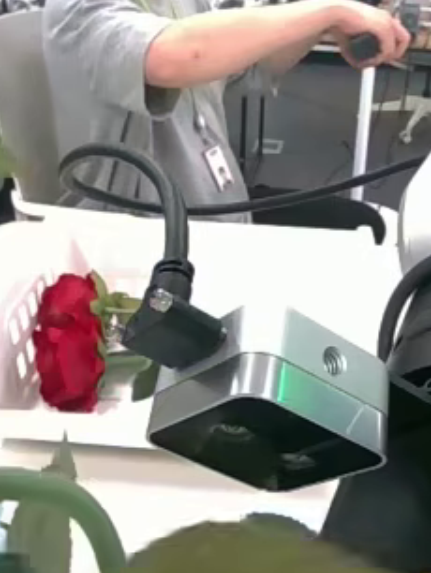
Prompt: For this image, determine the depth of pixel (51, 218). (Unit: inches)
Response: Pixel (51, 218) has a depth from the camera of 32.8 inches.

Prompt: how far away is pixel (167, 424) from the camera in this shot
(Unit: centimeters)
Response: Looking through the camera, pixel (167, 424) is about 16.2 centimeters away.

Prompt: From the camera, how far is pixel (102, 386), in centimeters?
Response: Pixel (102, 386) has a depth from the camera of 73.7 centimeters.

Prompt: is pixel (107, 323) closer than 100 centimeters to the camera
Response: Yes

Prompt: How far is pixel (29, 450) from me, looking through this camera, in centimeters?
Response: In camera coordinates, pixel (29, 450) has a depth of 67.7 centimeters.

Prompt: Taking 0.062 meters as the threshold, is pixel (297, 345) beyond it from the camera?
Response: Yes

